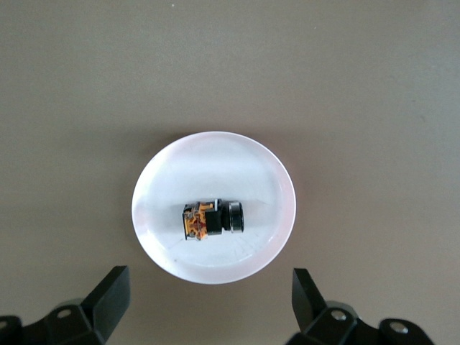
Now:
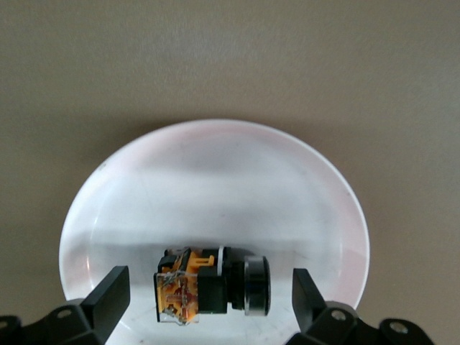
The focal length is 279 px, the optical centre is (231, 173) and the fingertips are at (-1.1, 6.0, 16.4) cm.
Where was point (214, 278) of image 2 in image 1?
[213, 212]
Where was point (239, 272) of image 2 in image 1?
[226, 210]
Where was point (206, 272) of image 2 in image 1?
[209, 210]
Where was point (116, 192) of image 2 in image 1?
[157, 175]
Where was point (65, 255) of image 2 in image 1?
[134, 209]
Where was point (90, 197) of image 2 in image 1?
[144, 179]
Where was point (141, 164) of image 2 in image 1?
[169, 159]
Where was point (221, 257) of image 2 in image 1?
[216, 203]
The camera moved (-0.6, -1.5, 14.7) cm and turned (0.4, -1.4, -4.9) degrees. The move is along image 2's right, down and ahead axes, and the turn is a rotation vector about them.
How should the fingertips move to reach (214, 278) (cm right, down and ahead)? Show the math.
Same point in image 1: (213, 212)
Lens distortion: small
With the camera's turn undone = (213, 212) rotated by (-0.4, 1.4, 4.9) degrees = (216, 213)
Shift in y = 213 - 278 = -65 px
Pixels from centre = 213 - 173 = 40 px
Depth = (focal length · move down - pixels from centre · move ahead) / shift = (279 · (-1.5) - 40 · 14.7) / (-65) = (-418.5 - 588) / (-65) = -1006.5 / (-65) = 15.5 cm
Right of the camera = (x - centre x) · depth / focal length = (214 - 231) · 15.5 / 279 = -0.9 cm
Down from the camera = (y - centre y) · depth / focal length = (278 - 173) · 15.5 / 279 = 5.8 cm
From the fingertips = (right, down, depth) - fingertips = (-0.9, 5.8, 15.5) - (-1.1, 6.0, 16.4) = (0.2, -0.2, -0.9) cm
If I closed now, would that point be between the fingertips? yes
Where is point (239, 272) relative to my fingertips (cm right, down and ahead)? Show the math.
Same point in image 1: (226, 210)
Lens distortion: small
With the camera's turn undone = (226, 210) rotated by (-0.4, 1.4, 4.9) degrees = (230, 212)
Shift in y = 212 - 272 = -60 px
Pixels from centre = 212 - 173 = 39 px
Depth = (focal length · move down - pixels from centre · move ahead) / shift = (279 · (-1.5) - 39 · 14.7) / (-60) = (-418.5 - 573.3) / (-60) = -991.8 / (-60) = 16.5 cm
Right of the camera = (x - centre x) · depth / focal length = (239 - 231) · 16.5 / 279 = 0.5 cm
Down from the camera = (y - centre y) · depth / focal length = (272 - 173) · 16.5 / 279 = 5.9 cm
From the fingertips = (right, down, depth) - fingertips = (0.5, 5.9, 16.5) - (-1.1, 6.0, 16.4) = (1.6, -0.1, 0.1) cm
If I closed now, would that point be between the fingertips? yes
